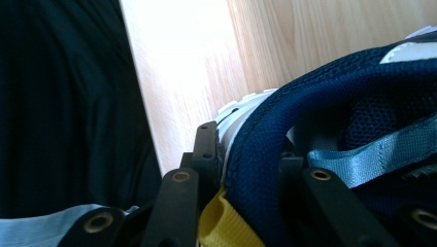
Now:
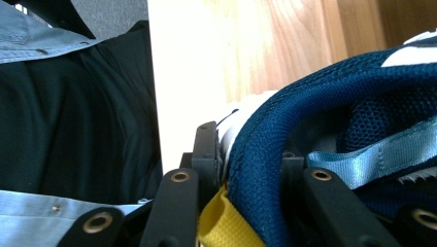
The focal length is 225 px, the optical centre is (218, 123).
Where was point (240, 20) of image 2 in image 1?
out of view
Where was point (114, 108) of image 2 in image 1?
[64, 50]
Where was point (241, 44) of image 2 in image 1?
out of view
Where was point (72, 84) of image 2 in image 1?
out of view
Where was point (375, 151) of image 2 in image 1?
moved
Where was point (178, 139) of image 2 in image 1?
[176, 76]
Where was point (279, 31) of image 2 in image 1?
out of view
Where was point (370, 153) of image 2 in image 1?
moved
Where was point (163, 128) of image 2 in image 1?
[144, 60]
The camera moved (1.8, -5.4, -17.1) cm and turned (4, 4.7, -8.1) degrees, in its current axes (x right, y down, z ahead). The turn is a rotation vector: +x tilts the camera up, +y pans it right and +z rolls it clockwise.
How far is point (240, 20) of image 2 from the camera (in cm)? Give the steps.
In image 1: out of view, so can't triangulate
Depth by eye ≈ 35.8 cm
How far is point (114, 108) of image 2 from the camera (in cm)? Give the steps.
In image 1: (64, 50)
Lens distortion: small
With the camera's turn undone = (64, 50) rotated by (-4, -4.7, 8.1) degrees = (51, 40)
Disparity in y = 40 - 108 = -68 px
Pixels from centre = 40 - 123 = -83 px
Depth = (focal length * move down - pixels from centre * move ahead) / disparity = (225 * (-5.4) - (-83) * (-17.1)) / (-68) = (-1215 - 1419.3) / (-68) = -2634.3 / (-68) = 38.7 cm
